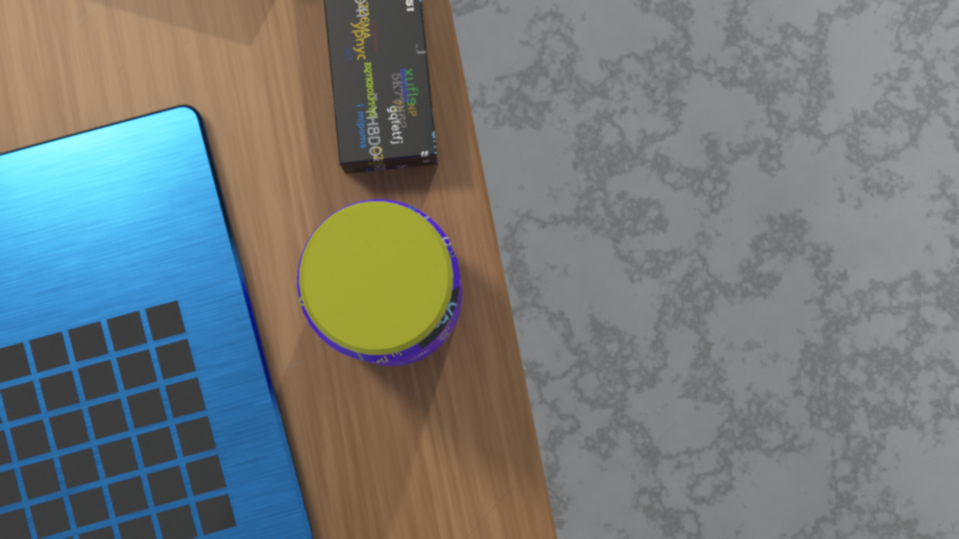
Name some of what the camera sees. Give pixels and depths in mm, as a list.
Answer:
- jar [380, 283]: 703 mm

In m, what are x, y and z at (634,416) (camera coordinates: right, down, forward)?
(0.148, 0.140, 1.649)

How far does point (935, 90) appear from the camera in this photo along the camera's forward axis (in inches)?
65.79

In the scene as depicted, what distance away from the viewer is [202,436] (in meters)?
0.82

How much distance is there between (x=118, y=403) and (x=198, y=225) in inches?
3.63

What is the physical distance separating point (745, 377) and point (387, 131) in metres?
0.91

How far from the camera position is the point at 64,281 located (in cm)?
82.7

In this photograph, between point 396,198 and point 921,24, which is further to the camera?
point 921,24

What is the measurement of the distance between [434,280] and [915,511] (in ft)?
3.47

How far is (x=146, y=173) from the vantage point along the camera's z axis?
83.1 cm

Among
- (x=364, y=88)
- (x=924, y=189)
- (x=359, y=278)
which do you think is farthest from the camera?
(x=924, y=189)

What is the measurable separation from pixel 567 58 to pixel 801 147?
241mm

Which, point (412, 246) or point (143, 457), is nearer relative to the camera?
point (412, 246)

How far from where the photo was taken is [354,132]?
80.7cm

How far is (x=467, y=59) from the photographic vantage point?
167.3 centimetres

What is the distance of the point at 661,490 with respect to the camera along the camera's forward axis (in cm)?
164.4

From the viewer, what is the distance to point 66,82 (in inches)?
33.30

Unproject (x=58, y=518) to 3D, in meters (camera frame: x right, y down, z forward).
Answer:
(-0.199, 0.118, 0.818)
